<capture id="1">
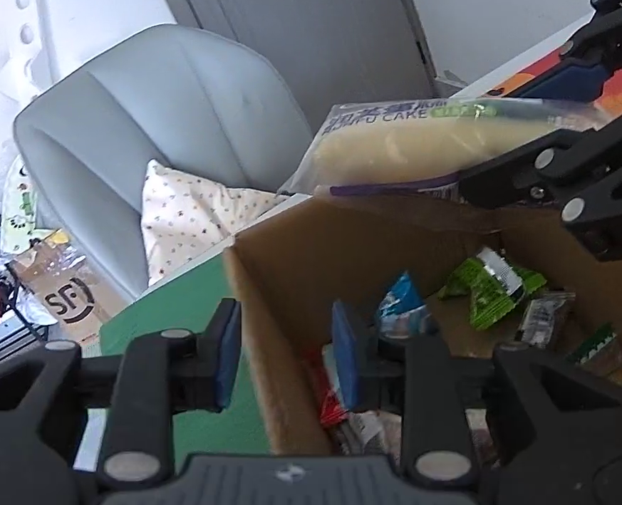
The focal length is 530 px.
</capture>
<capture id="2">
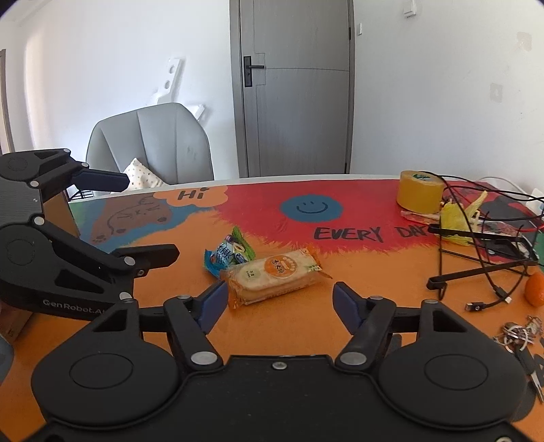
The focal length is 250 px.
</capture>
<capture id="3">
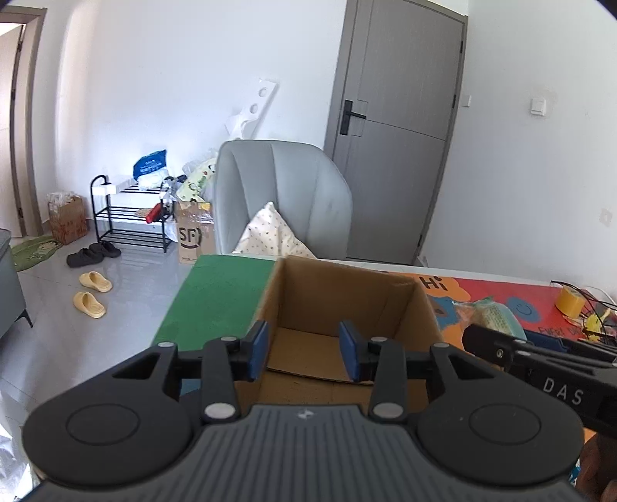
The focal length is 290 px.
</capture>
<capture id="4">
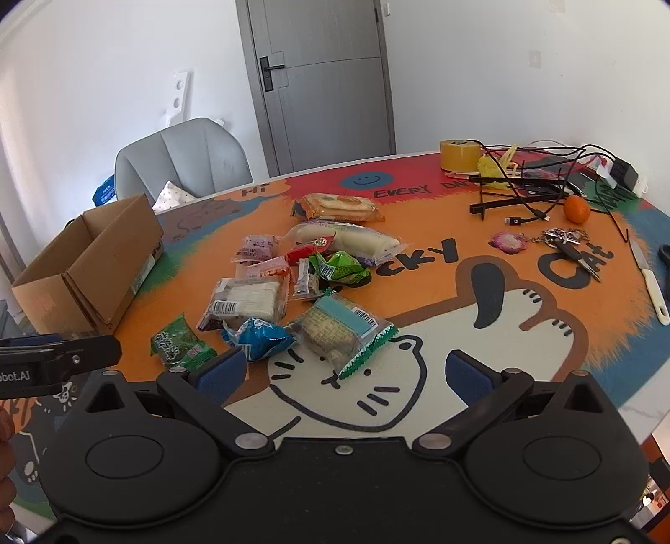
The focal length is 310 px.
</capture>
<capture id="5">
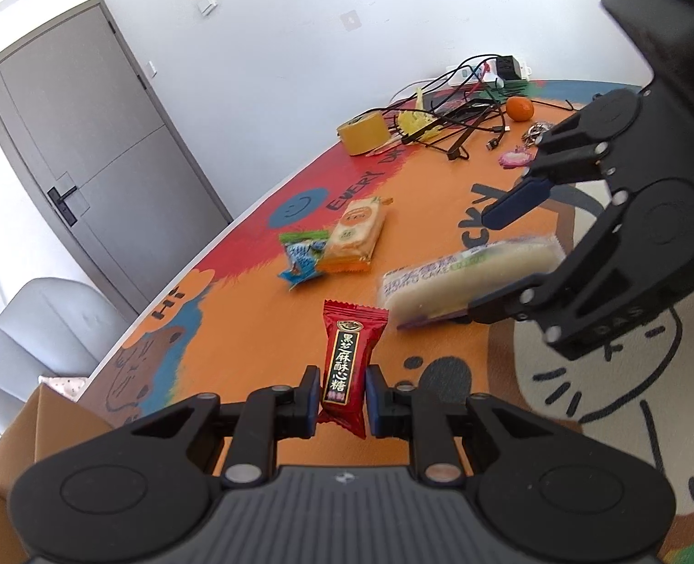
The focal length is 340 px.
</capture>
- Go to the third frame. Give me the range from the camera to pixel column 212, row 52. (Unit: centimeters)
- Approximately 145 cm
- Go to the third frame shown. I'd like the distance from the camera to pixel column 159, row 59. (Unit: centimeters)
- Approximately 142 cm
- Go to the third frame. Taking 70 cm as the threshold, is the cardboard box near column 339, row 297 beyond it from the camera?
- No
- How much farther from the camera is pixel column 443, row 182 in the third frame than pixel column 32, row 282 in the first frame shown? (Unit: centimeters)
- 29 cm
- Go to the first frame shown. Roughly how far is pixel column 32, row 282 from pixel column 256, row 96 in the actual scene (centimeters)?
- Approximately 112 cm
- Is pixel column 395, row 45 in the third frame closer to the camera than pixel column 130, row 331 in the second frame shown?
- No
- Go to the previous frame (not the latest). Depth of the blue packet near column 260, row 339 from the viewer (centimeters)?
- Approximately 23 cm
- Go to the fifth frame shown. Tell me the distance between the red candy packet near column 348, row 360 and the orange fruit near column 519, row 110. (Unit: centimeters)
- Approximately 45 cm
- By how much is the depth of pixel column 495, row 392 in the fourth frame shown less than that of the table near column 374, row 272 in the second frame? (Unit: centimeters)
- 19 cm
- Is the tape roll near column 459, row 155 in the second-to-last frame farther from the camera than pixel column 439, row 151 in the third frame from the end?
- No
